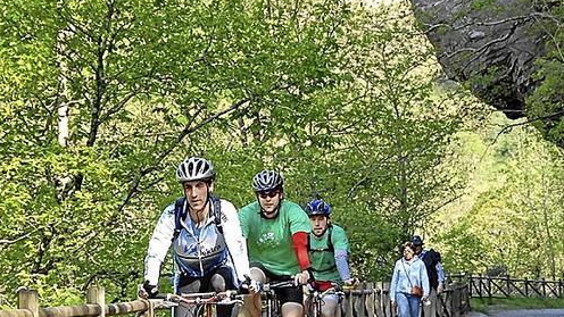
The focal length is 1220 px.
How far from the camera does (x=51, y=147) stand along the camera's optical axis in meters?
17.1

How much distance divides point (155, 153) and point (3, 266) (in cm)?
294

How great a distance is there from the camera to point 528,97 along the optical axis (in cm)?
3602

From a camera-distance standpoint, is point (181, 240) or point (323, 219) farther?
point (323, 219)

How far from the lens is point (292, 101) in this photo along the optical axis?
1896 centimetres

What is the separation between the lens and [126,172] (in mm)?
18546

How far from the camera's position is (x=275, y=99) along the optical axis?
19.0 meters

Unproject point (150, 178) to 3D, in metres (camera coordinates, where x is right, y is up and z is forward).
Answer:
(-2.06, -0.32, 19.30)

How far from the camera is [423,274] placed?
2253 centimetres

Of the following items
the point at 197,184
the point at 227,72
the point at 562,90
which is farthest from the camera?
the point at 562,90

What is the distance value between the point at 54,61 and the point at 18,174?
1.80 meters

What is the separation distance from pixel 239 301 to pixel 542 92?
2462 centimetres

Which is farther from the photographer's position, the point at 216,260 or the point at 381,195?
the point at 381,195

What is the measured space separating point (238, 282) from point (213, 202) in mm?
603

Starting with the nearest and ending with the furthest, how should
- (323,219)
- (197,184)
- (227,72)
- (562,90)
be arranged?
(197,184)
(323,219)
(227,72)
(562,90)

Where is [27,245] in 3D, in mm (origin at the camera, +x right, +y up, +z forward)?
(-3511, -1211, 17039)

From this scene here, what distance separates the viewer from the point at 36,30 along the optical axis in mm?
17668

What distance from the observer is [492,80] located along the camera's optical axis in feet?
120

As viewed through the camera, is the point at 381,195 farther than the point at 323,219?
Yes

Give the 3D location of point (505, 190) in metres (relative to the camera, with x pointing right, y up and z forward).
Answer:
(13.39, -1.91, 72.93)

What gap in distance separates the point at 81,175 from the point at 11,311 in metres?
10.2

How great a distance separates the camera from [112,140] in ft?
63.6

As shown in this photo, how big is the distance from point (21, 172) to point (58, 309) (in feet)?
29.5
